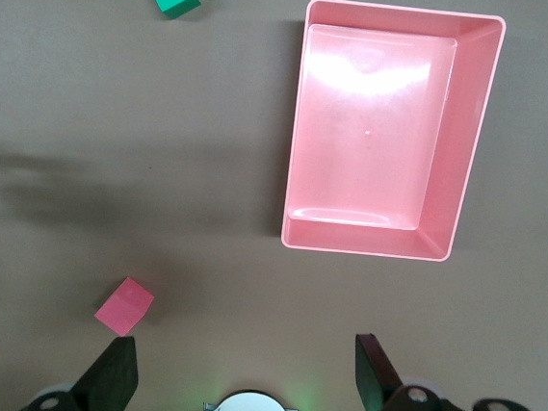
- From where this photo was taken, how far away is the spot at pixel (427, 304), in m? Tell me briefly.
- 0.665 metres or so.
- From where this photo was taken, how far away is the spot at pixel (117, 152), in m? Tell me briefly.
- 0.592 metres or so.
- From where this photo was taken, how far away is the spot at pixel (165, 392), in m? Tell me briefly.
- 0.730 metres or so.
